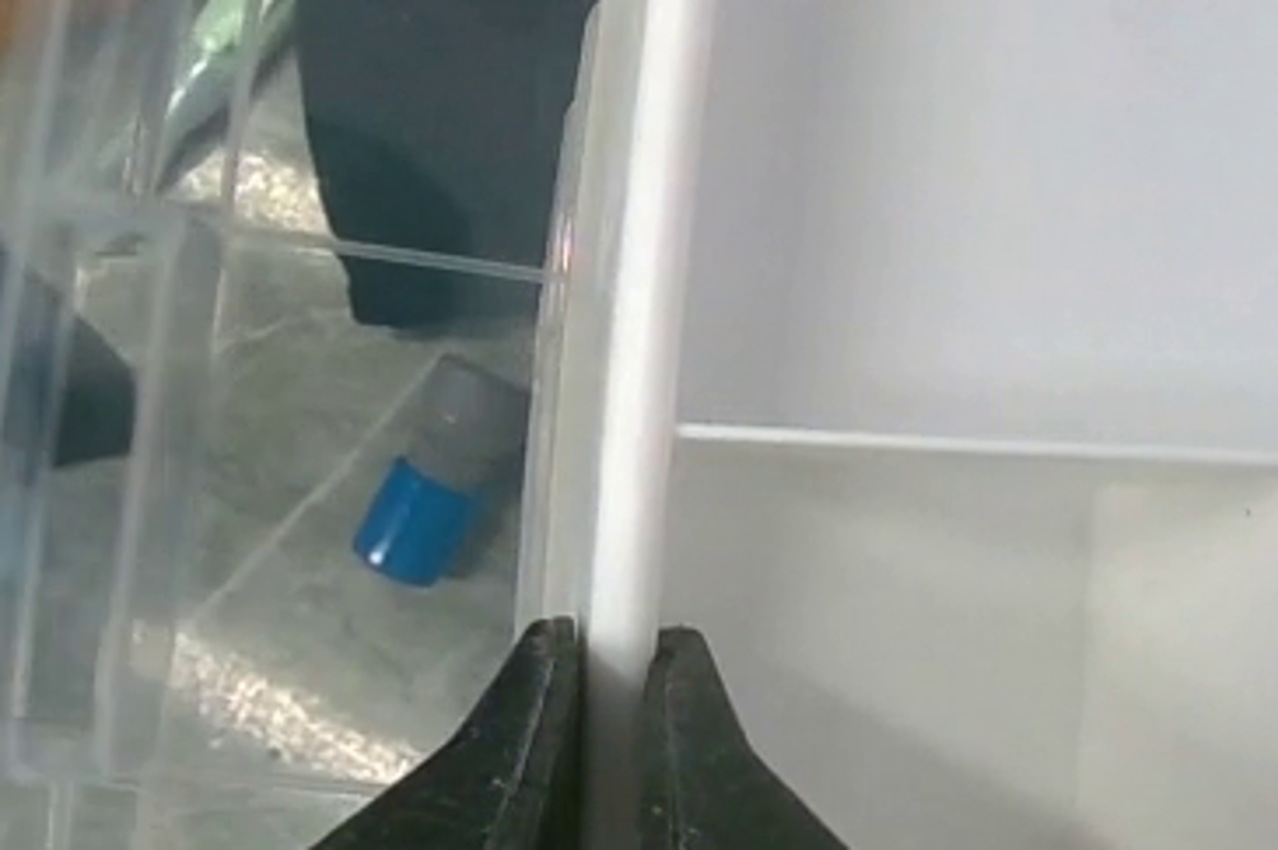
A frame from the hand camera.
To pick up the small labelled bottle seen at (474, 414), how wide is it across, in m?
Maybe 0.027 m.

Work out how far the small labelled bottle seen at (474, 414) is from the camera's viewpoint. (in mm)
That's 400 mm.

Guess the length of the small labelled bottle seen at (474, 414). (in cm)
About 6.6 cm.

